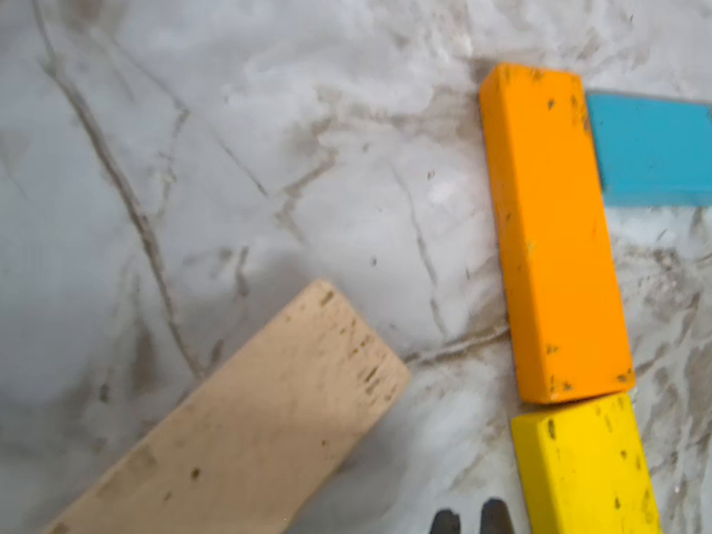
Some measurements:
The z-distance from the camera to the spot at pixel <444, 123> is 13.8 cm.
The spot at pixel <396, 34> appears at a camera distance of 14.1 cm.
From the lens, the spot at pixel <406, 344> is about 12.2 cm away.
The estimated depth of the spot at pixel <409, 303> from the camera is 12.5 cm.
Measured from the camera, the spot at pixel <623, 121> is 13.4 cm away.
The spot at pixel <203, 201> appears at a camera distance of 12.0 cm.
